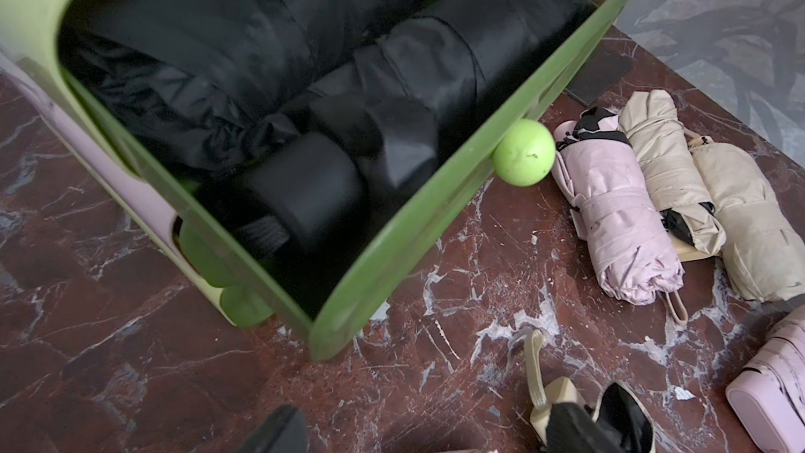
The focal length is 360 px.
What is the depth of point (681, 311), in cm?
32.7
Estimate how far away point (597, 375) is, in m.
0.282
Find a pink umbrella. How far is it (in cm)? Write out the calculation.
Pixel: (597, 173)
Endpoints: (575, 121), (651, 302)
Apparent span = sqrt((651 - 575)**2 + (302 - 121)**2) = 196 px
True span ~ 16.9 cm
Depth = focal length * true span / apparent span = 360 * 16.9 / 196 = 31.0 cm
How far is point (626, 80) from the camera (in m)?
0.509
